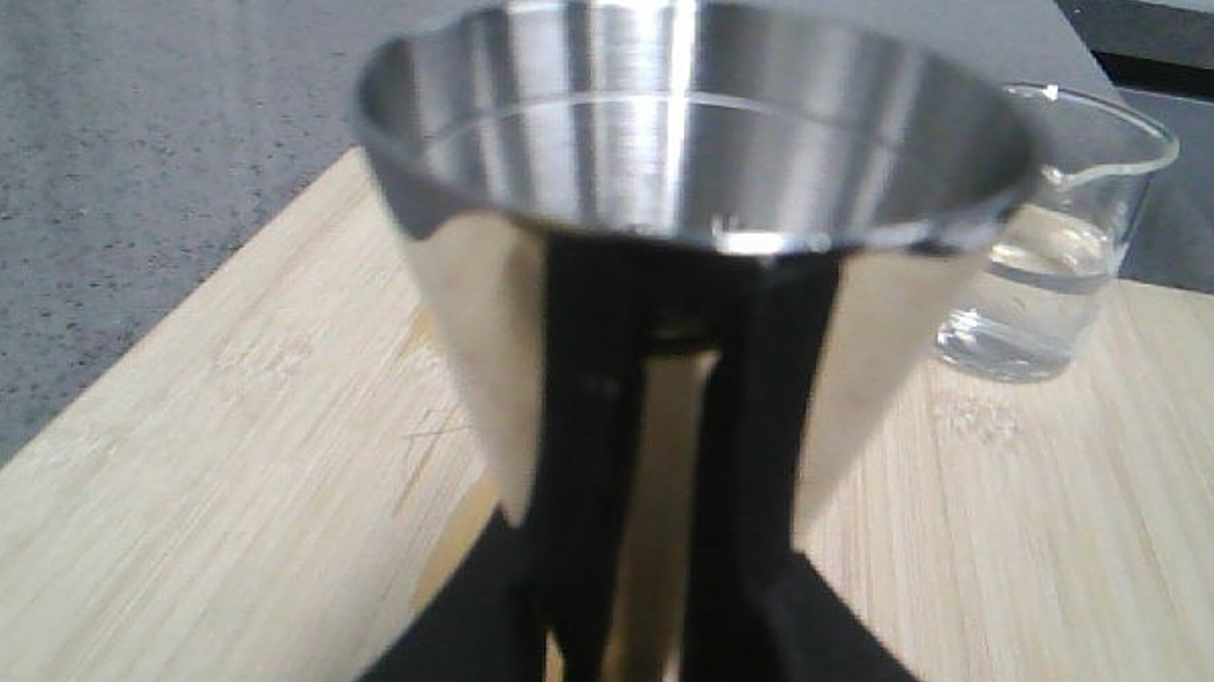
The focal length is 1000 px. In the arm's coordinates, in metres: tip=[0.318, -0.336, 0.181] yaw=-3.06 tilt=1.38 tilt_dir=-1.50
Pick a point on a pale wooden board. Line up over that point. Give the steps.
Pale wooden board: pixel (222, 532)
Spot straight below the gripper: (633, 564)
Offset right in the image ≈ -0.069 m
Offset up in the image ≈ 0.048 m
Image right, in the arm's axes = (cos(yaw), sin(yaw)) = (cos(-3.06), sin(-3.06)) = (-0.997, -0.082)
Image up, in the arm's axes = (-sin(yaw), cos(yaw)) = (0.082, -0.997)
Move = offset right × image right + offset up × image up = -0.069 × (-0.997, -0.082) + 0.048 × (0.082, -0.997) = (0.073, -0.042) m
Target = tip + move = (0.318, -0.336) + (0.073, -0.042) = (0.391, -0.378) m
Length of the move = √(0.073² + (-0.042)²) = 0.084 m
Lined up before the move (within 0.02 m)? 0.084 ≥ 0.02, so no
